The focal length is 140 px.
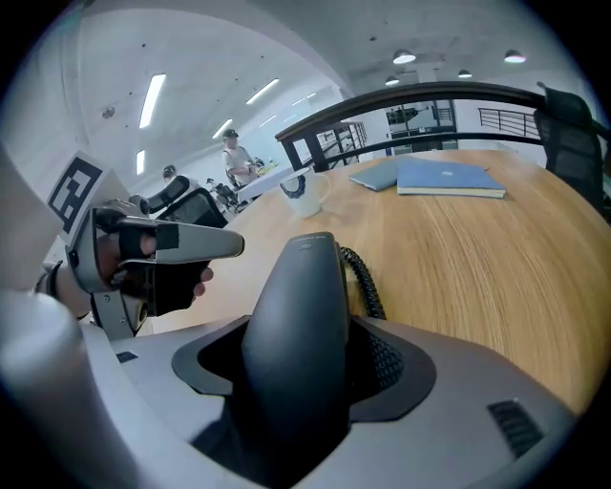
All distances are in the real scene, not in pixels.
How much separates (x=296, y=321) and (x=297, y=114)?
17.071ft

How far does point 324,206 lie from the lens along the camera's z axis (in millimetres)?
326

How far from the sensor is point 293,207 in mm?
311

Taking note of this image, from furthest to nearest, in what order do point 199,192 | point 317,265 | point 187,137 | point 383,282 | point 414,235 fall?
point 187,137, point 199,192, point 414,235, point 383,282, point 317,265

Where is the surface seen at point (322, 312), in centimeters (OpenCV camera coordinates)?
(1.1, 4.3, 8.6)

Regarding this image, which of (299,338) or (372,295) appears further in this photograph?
(372,295)

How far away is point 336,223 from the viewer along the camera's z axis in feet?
0.830

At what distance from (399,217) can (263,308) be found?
221 mm

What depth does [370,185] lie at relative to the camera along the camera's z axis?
11.53 inches

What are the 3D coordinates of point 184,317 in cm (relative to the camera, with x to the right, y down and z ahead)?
(-24.1, 14.6, 22.3)

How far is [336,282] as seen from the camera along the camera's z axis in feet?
0.337

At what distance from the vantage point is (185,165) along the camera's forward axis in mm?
3703

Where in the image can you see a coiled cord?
(369,284)

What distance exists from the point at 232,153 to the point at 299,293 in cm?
239.8

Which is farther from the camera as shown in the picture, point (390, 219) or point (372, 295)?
point (390, 219)

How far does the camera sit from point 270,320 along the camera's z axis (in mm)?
88

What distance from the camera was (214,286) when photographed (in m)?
0.266
